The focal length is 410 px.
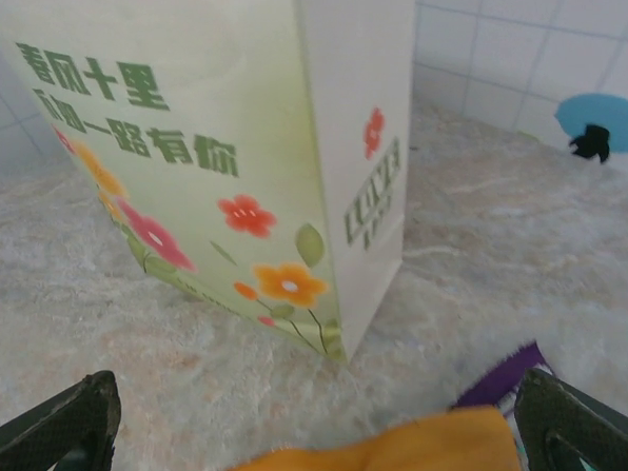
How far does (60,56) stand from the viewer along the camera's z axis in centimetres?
16.9

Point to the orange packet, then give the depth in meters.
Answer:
(390,456), 0.174 meters

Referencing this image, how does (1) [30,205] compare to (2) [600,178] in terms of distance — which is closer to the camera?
(2) [600,178]

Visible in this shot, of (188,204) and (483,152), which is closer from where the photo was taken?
(188,204)

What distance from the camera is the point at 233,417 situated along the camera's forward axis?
0.915 ft

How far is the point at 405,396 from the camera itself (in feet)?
0.915

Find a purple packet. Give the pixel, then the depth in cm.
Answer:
(506, 377), 26.2 cm

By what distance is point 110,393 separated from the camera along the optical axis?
9.0cm

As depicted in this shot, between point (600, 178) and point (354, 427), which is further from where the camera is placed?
point (600, 178)

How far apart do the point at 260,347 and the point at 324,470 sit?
149mm

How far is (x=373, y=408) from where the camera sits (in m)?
0.275

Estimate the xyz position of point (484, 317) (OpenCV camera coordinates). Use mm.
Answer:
(131, 63, 316)

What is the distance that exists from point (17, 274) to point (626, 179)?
604 mm

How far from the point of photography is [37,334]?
0.341m

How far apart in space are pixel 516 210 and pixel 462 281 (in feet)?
0.349

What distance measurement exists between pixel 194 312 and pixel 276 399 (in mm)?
106

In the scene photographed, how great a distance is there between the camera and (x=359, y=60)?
16.7 cm

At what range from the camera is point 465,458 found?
0.559 ft

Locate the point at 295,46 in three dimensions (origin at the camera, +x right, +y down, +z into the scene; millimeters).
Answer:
(-6, -59, 128)
